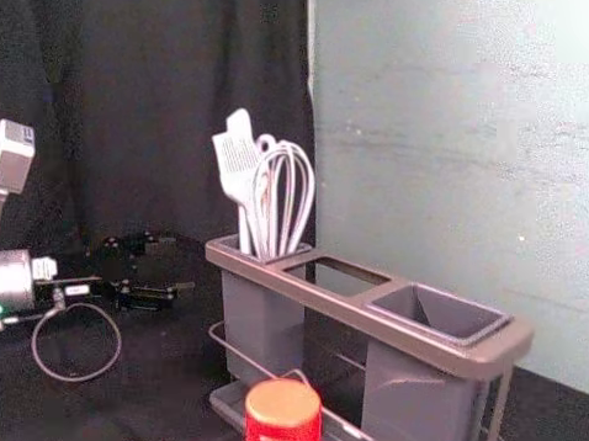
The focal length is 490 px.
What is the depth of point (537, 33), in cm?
66.7
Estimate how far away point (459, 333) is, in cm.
28.6
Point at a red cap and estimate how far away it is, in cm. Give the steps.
Location: (282, 408)
Endpoints: (247, 425), (320, 425)
Apparent span = 320 - 247 = 73 px
Actual span ~ 2.8 cm
Distance = focal length * actual span / apparent span = 490 * 2.8 / 73 = 18.8 cm
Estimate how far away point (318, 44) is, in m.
0.950
